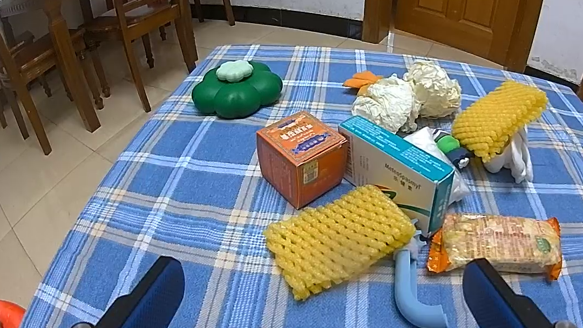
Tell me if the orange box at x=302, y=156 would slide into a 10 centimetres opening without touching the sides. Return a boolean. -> True
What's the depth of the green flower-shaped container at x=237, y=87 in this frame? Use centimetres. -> 31.6 centimetres or so.
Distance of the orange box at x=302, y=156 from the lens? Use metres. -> The camera is 0.213 metres from the orange box at x=302, y=156.
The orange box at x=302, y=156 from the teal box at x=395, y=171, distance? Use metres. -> About 0.060 metres apart.
